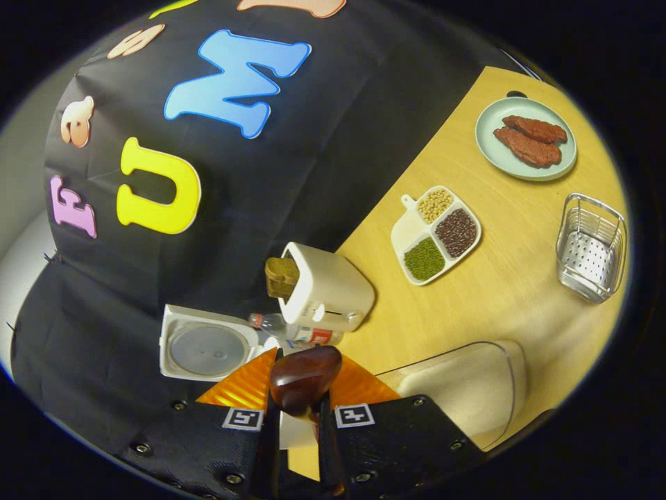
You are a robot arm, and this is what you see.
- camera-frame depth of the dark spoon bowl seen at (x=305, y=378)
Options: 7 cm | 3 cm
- 7 cm
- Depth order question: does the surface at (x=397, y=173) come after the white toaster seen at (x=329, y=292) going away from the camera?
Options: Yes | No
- Yes
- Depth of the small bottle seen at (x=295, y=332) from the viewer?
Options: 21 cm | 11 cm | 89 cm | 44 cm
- 44 cm
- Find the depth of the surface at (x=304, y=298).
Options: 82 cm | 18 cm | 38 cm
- 38 cm
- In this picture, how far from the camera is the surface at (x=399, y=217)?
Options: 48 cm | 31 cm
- 48 cm
